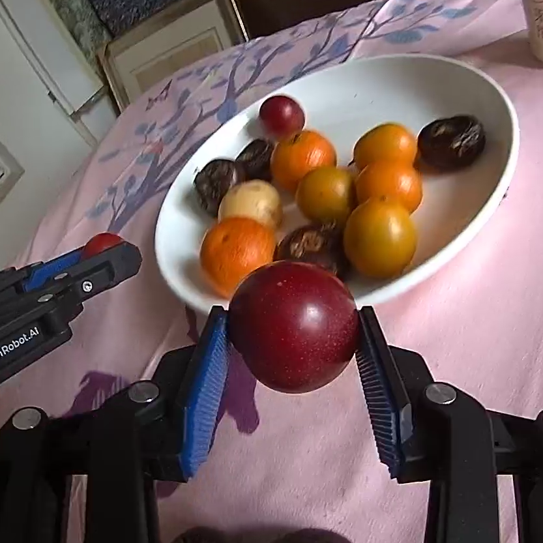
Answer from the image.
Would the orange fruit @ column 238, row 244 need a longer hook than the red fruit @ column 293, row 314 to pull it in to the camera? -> Yes
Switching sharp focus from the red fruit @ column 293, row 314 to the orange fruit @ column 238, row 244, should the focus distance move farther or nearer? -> Farther
